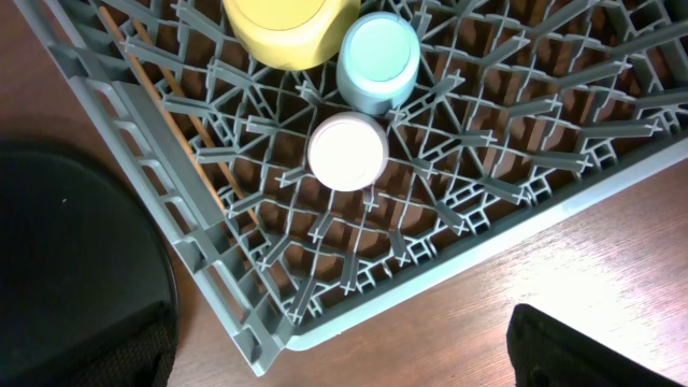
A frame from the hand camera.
Is pixel (630, 353) further away from the camera than pixel (48, 42)? Return JSON.
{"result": true}

depth of pixel (43, 176)
In centimeters, please. A rough figure will do. Return JSON.
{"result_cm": 41}

i need the depth for pixel (441, 223)
In centimeters, please. A rough figure will do. Return JSON.
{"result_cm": 37}

Guess how far pixel (126, 312) is from the lens. In centimeters, please. A rough figure will do. Return JSON.
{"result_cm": 42}

How far is pixel (650, 49) from me, looking through this camera? In centimeters, please. A rough figure will do. Return JSON.
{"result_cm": 33}

What distance is there between pixel (126, 312) and pixel (441, 223)? In centimeters, please. A rough figure will do. Return JSON.
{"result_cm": 39}

At what distance from the camera does pixel (353, 19) appear? In centimeters, please. A rough figure will do. Return JSON.
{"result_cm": 29}

Distance of pixel (43, 176) relative to pixel (630, 353)? In centimeters, please. A rough figure will do. Return JSON.
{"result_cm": 70}

